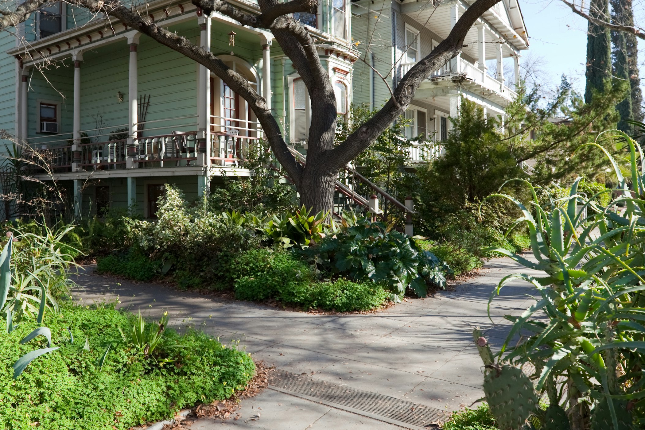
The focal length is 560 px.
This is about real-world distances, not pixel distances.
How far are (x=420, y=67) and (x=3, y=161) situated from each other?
43.3 feet

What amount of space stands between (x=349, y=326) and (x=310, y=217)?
2.91 m

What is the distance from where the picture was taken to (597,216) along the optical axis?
2705mm

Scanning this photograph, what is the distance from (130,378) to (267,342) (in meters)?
2.15

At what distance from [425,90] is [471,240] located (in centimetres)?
1050

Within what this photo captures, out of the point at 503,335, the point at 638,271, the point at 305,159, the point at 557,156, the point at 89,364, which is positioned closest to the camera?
the point at 638,271

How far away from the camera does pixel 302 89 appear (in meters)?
17.3

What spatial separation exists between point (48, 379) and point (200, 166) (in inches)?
339

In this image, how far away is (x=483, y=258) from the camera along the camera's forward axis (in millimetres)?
12093

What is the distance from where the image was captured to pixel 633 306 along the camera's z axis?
2.45 metres

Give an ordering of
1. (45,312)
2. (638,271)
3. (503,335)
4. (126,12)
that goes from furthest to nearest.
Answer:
(126,12) → (503,335) → (45,312) → (638,271)

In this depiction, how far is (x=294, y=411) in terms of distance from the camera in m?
4.19

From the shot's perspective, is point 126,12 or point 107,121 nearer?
point 126,12

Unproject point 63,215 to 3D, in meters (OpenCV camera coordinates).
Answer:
(-6.79, 0.02, 13.95)

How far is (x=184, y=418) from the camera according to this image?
400 centimetres

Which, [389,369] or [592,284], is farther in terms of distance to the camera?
[389,369]

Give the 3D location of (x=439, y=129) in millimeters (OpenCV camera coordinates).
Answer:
(4914, -3741, 24772)

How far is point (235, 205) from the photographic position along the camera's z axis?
1121 cm

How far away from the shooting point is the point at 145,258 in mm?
9792

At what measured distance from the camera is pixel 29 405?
10.8 ft

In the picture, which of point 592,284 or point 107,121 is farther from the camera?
point 107,121

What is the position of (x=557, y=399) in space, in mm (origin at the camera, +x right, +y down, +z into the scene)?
(952, 757, 2465)

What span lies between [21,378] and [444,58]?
8.07m
